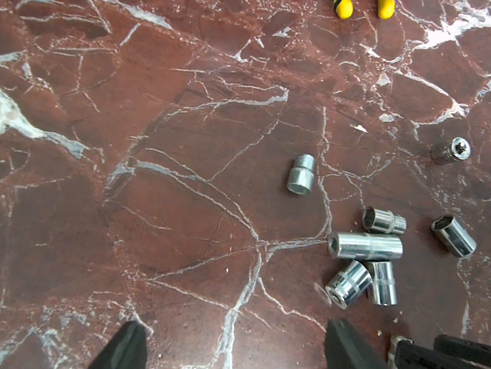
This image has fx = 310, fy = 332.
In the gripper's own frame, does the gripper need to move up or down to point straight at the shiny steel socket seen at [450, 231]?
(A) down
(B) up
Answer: (A) down
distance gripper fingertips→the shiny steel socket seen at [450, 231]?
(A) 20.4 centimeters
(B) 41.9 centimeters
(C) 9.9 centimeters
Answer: (A) 20.4 centimeters
